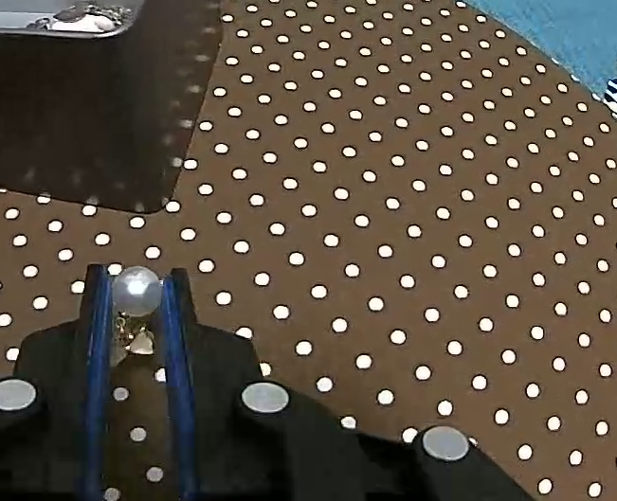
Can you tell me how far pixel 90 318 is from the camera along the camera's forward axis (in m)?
0.097

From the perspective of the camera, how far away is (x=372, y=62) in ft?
0.705

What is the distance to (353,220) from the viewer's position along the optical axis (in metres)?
0.178

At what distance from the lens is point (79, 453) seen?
0.220ft

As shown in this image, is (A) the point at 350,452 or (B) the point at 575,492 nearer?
(A) the point at 350,452

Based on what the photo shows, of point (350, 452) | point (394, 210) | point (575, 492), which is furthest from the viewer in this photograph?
point (394, 210)

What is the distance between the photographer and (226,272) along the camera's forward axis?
166mm

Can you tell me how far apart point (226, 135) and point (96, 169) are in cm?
5.0

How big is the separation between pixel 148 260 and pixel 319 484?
11.4cm

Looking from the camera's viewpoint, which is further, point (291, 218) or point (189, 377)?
point (291, 218)

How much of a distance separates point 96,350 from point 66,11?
181 mm

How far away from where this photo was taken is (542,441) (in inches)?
5.71

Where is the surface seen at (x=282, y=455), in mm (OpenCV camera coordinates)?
(-2, 26, 71)

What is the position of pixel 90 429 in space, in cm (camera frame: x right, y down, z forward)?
(-2.7, 2.5, 7.2)

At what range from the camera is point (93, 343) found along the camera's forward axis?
3.52 inches

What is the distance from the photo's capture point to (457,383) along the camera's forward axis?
15.3 centimetres

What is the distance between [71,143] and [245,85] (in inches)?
3.03

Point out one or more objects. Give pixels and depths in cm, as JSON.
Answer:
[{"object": "pearl earring", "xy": [136, 291], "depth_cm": 12.1}]
